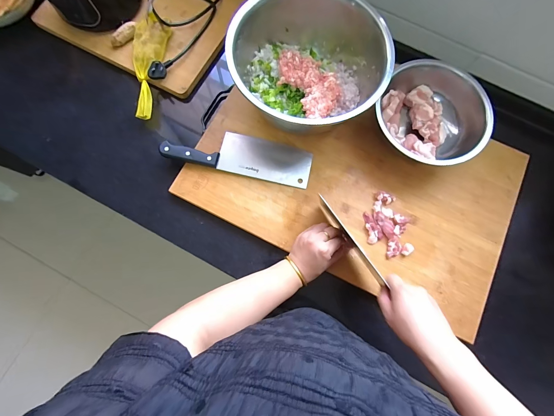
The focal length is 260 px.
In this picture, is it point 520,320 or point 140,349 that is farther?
point 520,320

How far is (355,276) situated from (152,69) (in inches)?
21.65

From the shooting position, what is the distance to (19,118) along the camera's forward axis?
1.633ft

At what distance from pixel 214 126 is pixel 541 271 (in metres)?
0.94

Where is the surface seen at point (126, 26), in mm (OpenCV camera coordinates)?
(-312, -376, 531)

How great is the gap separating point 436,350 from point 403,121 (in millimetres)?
425

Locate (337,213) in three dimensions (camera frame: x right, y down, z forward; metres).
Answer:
(0.113, 0.010, 0.472)

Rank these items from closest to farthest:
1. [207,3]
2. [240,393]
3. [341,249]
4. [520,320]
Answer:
[240,393] → [341,249] → [207,3] → [520,320]

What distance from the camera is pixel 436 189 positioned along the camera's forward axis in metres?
0.48

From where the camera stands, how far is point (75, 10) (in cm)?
49.6

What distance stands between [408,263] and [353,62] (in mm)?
401

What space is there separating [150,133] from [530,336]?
1247mm

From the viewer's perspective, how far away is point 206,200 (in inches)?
18.67

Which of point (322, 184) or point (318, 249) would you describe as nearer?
point (318, 249)

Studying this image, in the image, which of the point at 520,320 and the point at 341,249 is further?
the point at 520,320

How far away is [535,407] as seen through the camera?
77.2 centimetres

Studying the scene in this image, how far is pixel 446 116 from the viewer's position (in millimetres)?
498

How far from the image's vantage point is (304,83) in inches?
18.53

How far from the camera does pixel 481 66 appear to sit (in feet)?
1.66

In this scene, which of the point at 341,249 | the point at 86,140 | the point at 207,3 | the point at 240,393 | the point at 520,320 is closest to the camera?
the point at 240,393

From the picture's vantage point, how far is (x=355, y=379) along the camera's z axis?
0.19 m

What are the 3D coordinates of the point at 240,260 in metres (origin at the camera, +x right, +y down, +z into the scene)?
(-0.068, 0.097, 0.470)

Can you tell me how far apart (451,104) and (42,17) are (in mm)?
870
